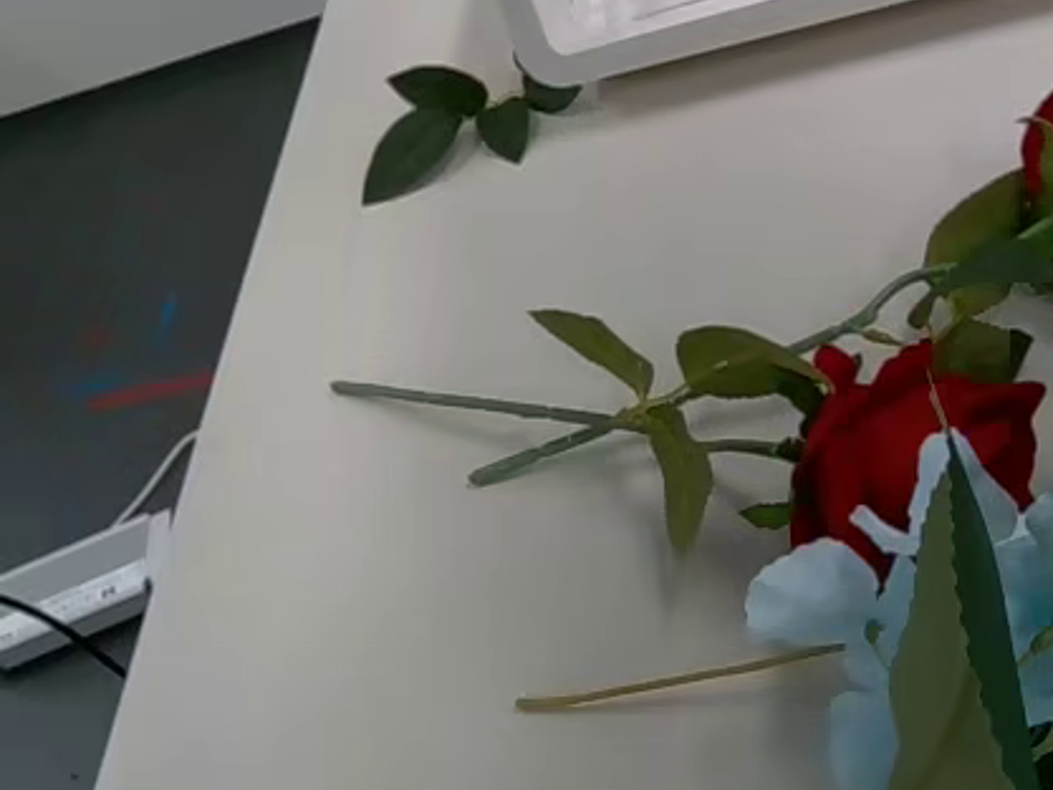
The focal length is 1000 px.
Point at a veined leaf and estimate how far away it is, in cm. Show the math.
Pixel: (594, 341)
Edge pixels: (552, 310), (651, 380)
Span in pixels = √((651 − 552)² + (380 − 310)²) = 121 px
Actual span ≈ 4.7 cm
Distance from the camera = focal length × actual span / span in pixels = 1000 × 4.7 / 121 = 38.8 cm
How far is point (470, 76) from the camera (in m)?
0.594
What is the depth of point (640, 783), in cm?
31.4
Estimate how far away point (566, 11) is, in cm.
58.0
